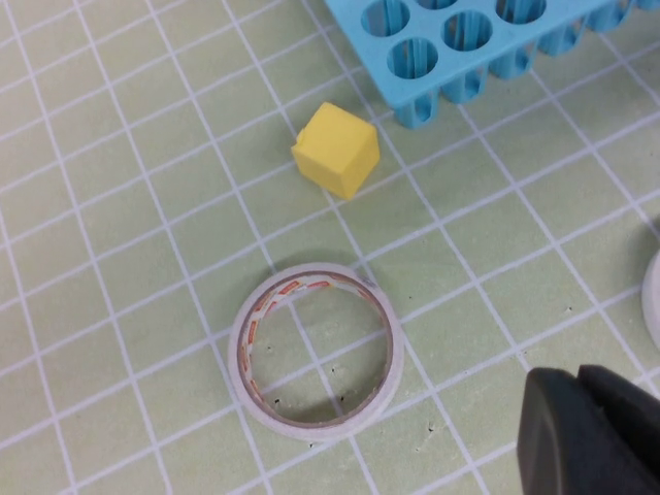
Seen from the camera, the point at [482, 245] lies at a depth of 353 mm.
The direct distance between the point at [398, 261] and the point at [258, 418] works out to 116 mm.
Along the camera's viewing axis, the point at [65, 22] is 472 mm out.
